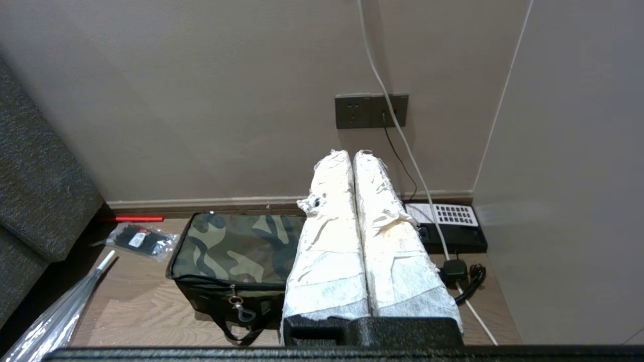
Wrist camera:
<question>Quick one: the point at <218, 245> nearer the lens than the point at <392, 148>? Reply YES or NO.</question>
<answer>YES</answer>
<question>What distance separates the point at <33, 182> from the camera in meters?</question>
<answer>around 0.782 m</answer>
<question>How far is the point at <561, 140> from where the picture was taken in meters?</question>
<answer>around 0.567 m</answer>
